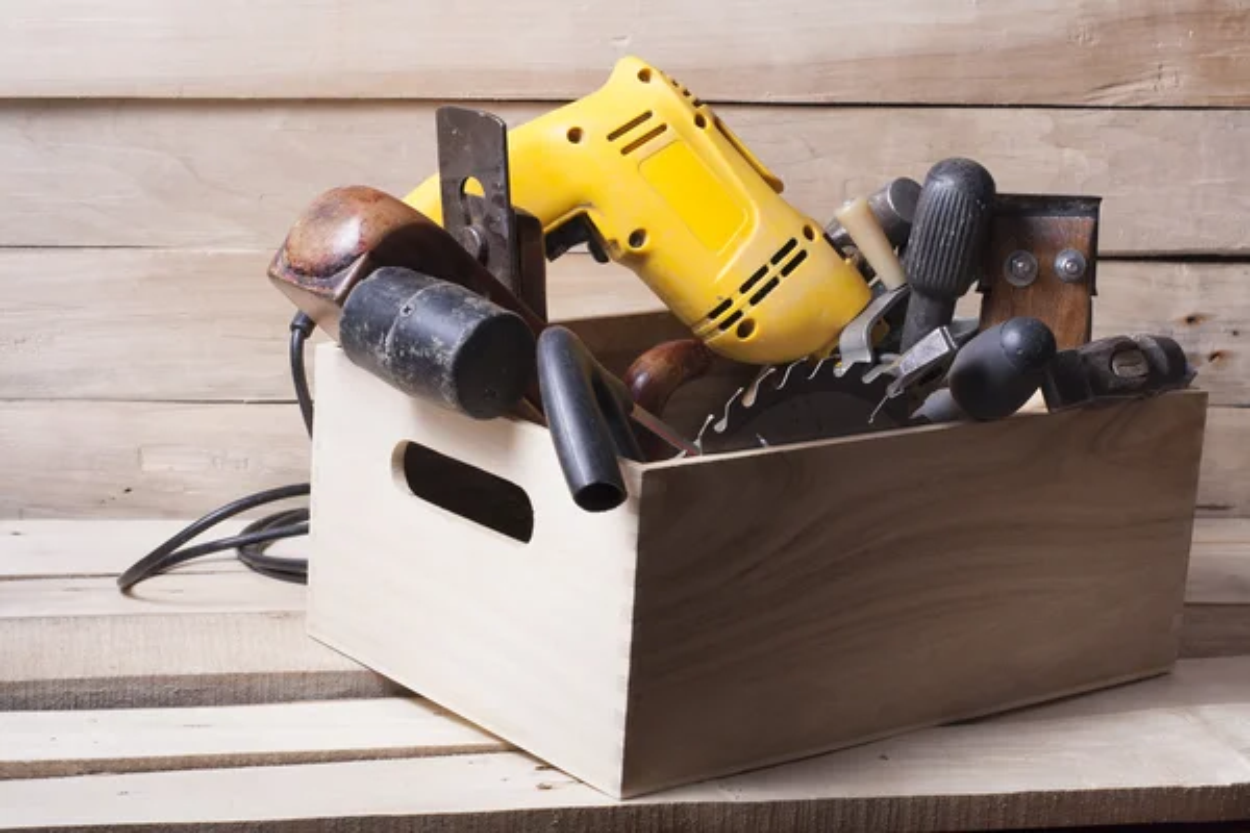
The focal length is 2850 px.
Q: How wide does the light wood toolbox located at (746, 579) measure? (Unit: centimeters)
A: 22.6 cm
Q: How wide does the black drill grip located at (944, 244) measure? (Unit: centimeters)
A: 3.8 cm
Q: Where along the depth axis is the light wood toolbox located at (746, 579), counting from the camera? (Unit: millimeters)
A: 1393 mm
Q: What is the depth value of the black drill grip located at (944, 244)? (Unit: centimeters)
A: 150.7 cm
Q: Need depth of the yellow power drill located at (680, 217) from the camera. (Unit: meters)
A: 1.554 m
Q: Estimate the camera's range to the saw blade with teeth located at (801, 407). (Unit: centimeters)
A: 147.4 cm
